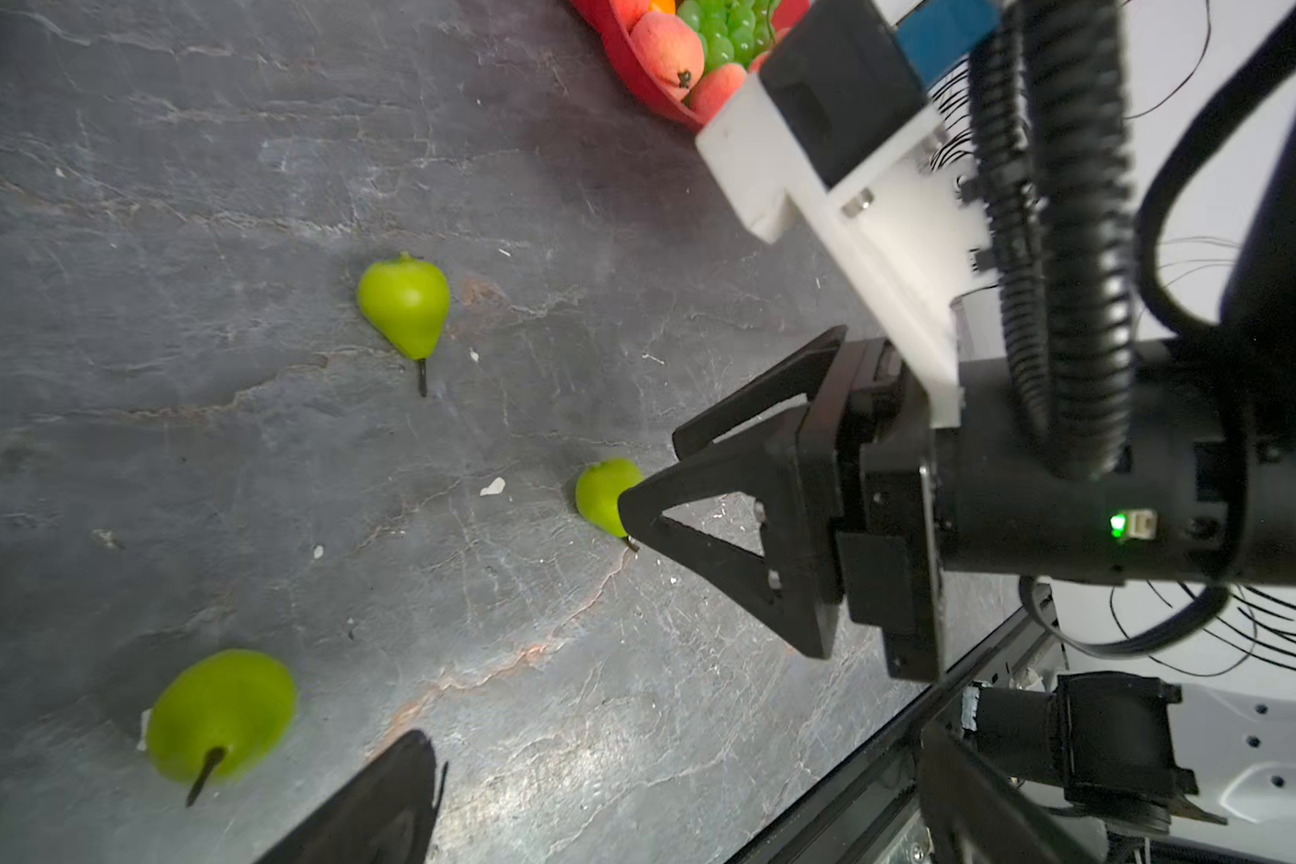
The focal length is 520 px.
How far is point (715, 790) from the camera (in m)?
0.267
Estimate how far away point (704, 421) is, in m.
0.209
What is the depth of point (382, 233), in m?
0.211
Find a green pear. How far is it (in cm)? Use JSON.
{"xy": [402, 287], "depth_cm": 18.6}
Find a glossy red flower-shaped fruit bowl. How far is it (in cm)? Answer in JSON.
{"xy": [619, 48], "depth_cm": 27.4}
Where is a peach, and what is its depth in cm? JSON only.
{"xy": [666, 45], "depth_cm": 28.5}
